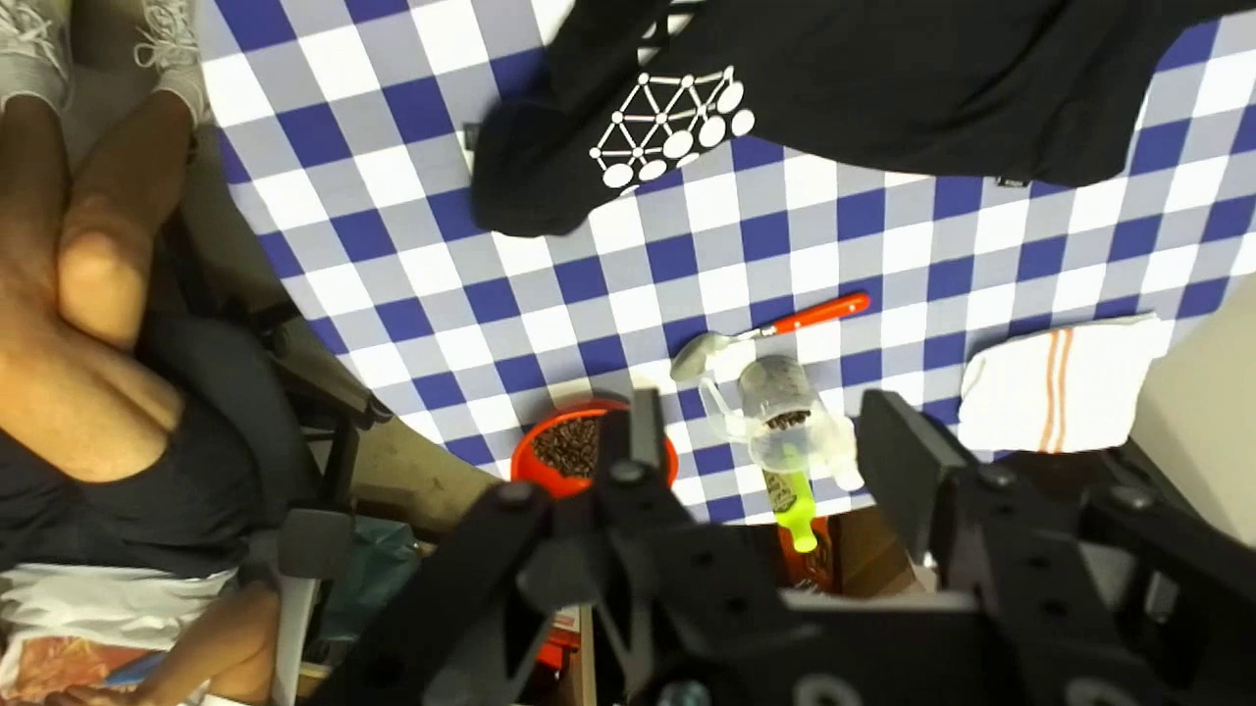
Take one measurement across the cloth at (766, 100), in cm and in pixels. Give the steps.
Actual size ≈ 45.4 cm
Opposite edges: (484, 124), (1154, 68)
Size in pixels = sqrt((1154 - 484)^2 + (124 - 68)^2) = 672 px
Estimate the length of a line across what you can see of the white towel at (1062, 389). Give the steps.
Actual size ≈ 17.7 cm
Opposite edges: (961, 403), (1143, 378)
Size in pixels = sqrt((1143 - 961)^2 + (403 - 378)^2) = 184 px
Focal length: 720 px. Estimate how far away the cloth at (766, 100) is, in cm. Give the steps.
Depth = focal length * actual size / size in pixels = 720 * 45.4 / 672 = 48.6 cm
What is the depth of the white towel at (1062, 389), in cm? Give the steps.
Depth = focal length * actual size / size in pixels = 720 * 17.7 / 184 = 69.3 cm
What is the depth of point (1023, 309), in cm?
64.7
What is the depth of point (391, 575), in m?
1.809
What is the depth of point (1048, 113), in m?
0.509
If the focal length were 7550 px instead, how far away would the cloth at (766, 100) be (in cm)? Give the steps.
Depth = focal length * actual size / size in pixels = 7550 * 45.4 / 672 = 510.1 cm
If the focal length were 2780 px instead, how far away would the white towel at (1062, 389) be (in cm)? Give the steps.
Depth = focal length * actual size / size in pixels = 2780 * 17.7 / 184 = 267.4 cm
